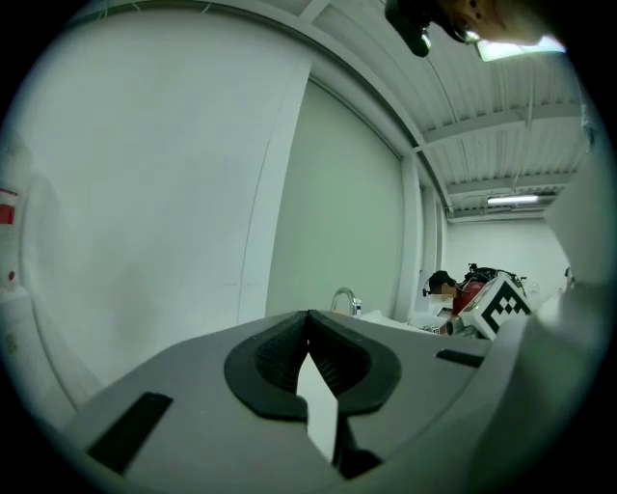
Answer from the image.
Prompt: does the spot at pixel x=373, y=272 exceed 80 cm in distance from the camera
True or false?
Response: True.

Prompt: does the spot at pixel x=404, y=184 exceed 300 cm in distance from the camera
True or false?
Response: False.

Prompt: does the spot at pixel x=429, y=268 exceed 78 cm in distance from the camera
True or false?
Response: True.

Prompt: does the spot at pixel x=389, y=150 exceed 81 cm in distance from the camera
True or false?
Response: True.

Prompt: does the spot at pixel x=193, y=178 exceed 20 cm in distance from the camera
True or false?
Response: True.

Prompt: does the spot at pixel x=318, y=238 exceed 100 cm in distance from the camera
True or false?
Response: False.

